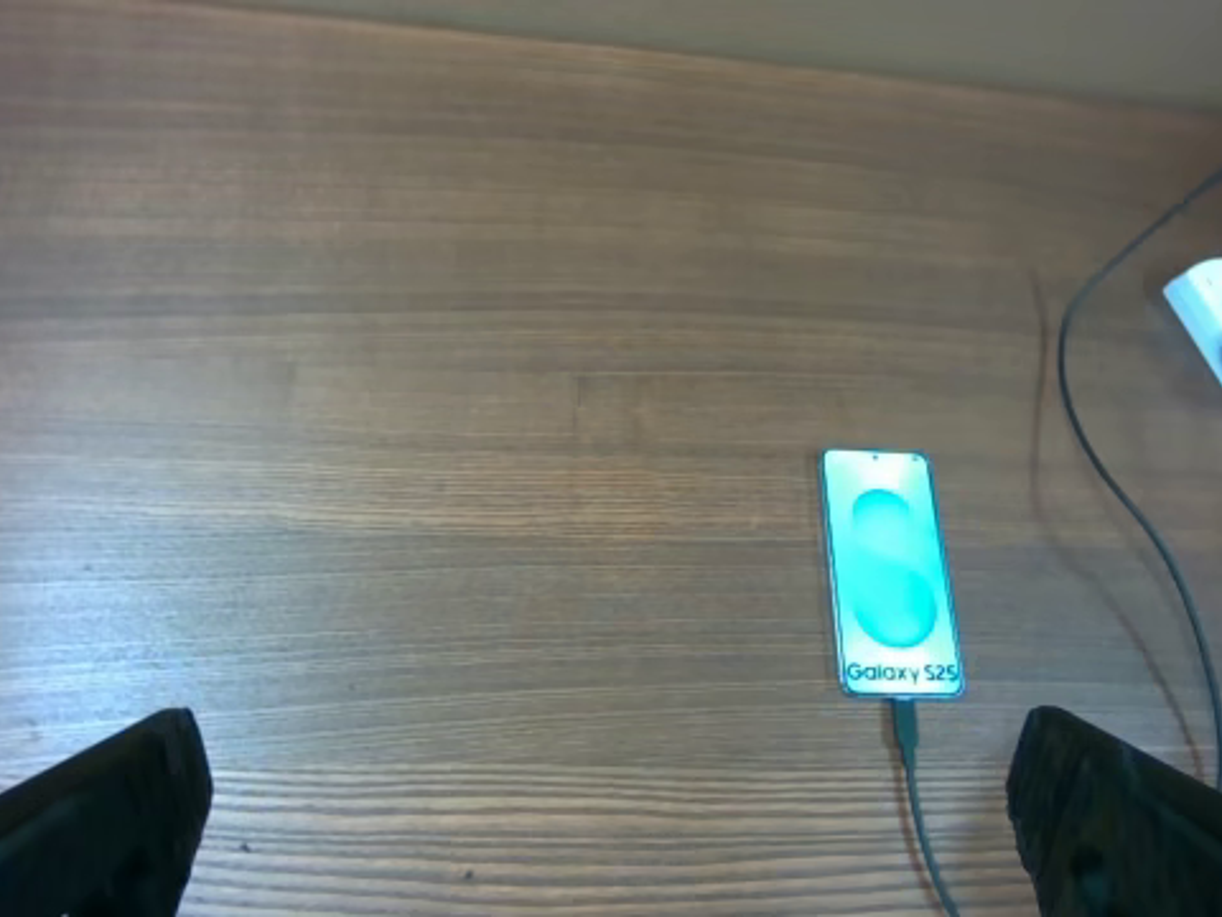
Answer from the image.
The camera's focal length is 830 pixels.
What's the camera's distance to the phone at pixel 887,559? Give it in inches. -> Looks like 18.8 inches.
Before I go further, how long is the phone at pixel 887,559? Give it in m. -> Estimated 0.143 meters.
